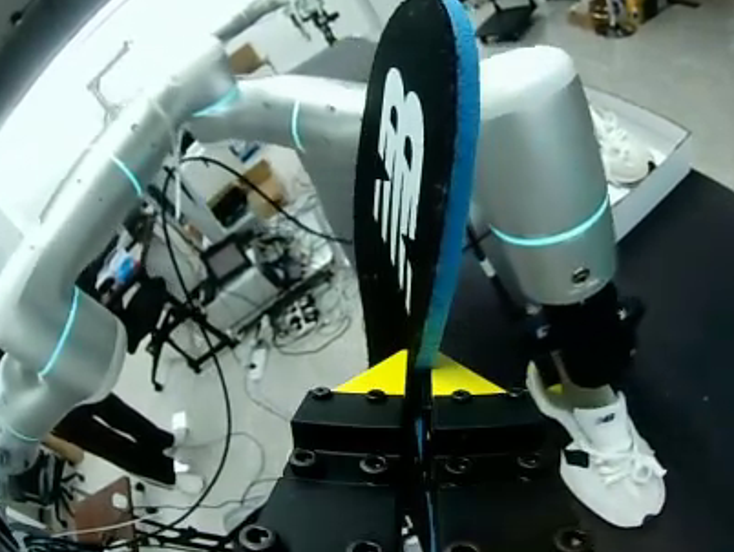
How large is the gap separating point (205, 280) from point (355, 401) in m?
2.175

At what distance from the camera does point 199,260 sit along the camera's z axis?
6.678 feet

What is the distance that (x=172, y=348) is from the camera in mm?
2566

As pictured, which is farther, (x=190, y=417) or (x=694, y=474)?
(x=190, y=417)

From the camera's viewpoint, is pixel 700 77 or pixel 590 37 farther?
pixel 590 37

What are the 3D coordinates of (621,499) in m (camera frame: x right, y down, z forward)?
(0.276, 0.279, 0.323)

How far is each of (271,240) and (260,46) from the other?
2.774 meters

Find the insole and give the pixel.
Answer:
(415, 178)

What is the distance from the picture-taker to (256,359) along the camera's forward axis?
79.59 inches

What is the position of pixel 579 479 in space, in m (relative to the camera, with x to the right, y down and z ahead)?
(0.244, 0.264, 0.376)

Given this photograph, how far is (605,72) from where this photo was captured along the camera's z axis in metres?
1.977

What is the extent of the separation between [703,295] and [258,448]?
1813 mm

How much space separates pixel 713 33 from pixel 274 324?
368.8cm

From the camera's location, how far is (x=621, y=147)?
0.577 meters

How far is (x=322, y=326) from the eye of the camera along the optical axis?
6.361 feet

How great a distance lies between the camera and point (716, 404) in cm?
34.0

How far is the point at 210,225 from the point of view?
2.073m

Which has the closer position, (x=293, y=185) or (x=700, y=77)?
(x=700, y=77)
